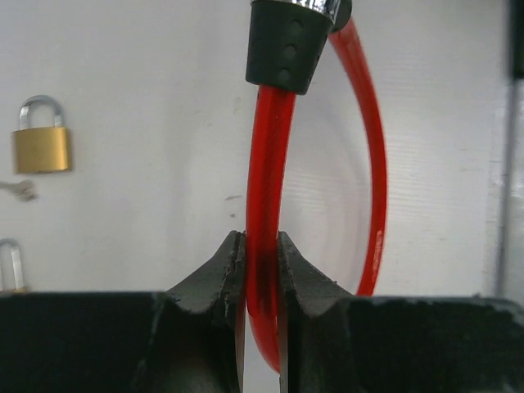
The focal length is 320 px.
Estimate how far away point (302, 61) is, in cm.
9.4
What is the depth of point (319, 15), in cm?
8.9
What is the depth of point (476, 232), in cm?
28.9
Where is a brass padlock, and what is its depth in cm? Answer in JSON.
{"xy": [42, 147], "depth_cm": 28.5}
